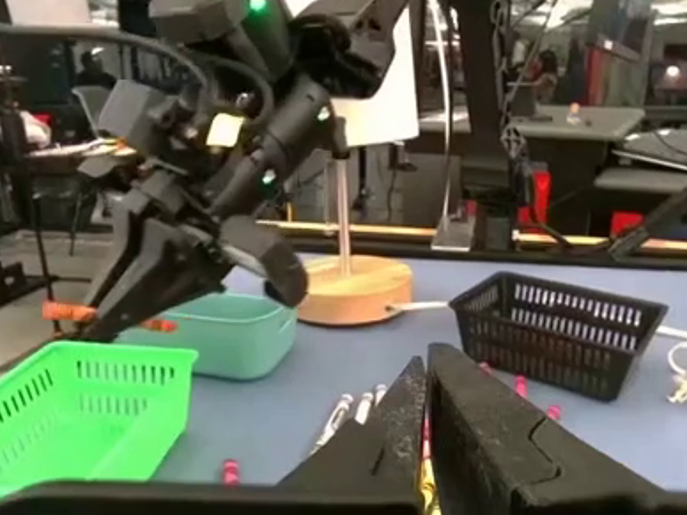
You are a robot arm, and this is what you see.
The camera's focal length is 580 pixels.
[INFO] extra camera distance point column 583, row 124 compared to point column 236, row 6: 32.9 inches
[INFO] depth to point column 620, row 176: 42.3 inches
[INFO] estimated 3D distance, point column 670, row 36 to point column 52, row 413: 144.4 inches
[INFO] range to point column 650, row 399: 17.1 inches
